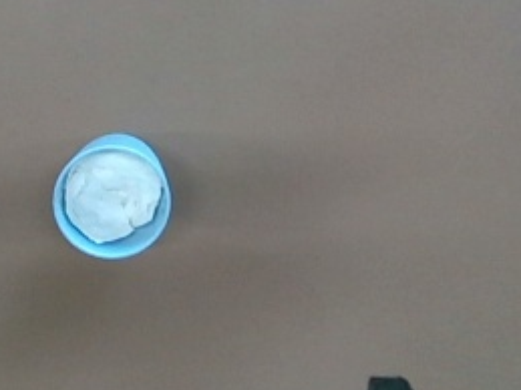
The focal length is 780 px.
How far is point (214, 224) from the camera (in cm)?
63.5
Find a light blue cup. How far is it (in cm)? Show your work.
Pixel: (117, 141)
Edge pixels: (84, 145), (138, 253)
Size in pixels = sqrt((138 - 84)**2 + (253 - 145)**2) = 121 px
Real size ~ 8.4 cm
Depth = focal length * real size / size in pixels = 780 * 8.4 / 121 = 54.1 cm
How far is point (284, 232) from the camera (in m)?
0.64
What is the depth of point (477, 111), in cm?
63.1
